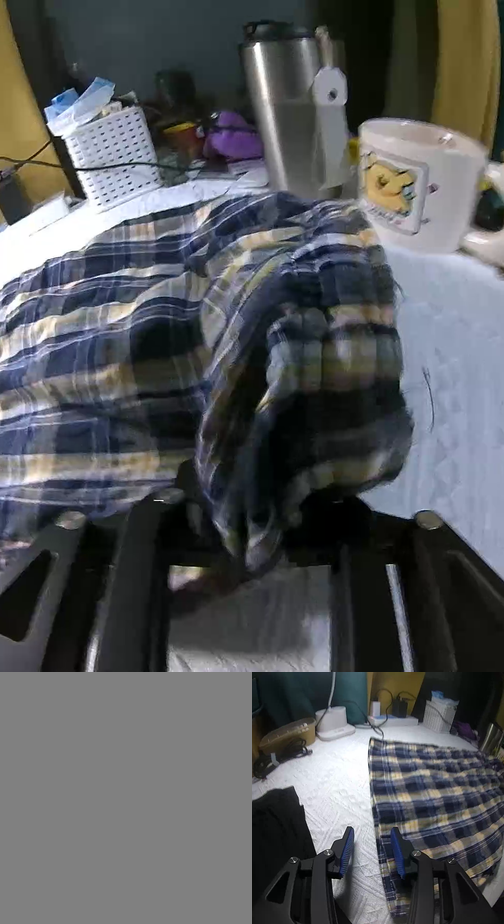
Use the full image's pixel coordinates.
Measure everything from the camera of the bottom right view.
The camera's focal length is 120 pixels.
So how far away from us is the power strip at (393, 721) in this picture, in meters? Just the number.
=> 0.340
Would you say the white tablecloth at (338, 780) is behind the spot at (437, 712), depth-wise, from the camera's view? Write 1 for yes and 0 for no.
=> 0
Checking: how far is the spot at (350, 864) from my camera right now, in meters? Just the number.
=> 0.111
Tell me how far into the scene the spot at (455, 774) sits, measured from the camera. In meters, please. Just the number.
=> 0.198
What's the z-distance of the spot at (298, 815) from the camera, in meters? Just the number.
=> 0.129
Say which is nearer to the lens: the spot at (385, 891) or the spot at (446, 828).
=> spot at (385, 891)
